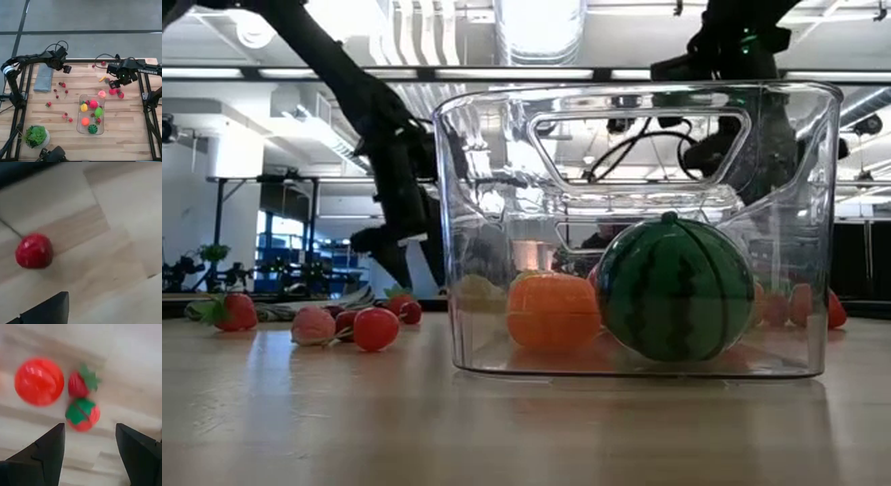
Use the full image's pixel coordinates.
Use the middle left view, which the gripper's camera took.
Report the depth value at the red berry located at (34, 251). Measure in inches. ~5 inches
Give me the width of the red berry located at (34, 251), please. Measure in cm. ~2 centimeters
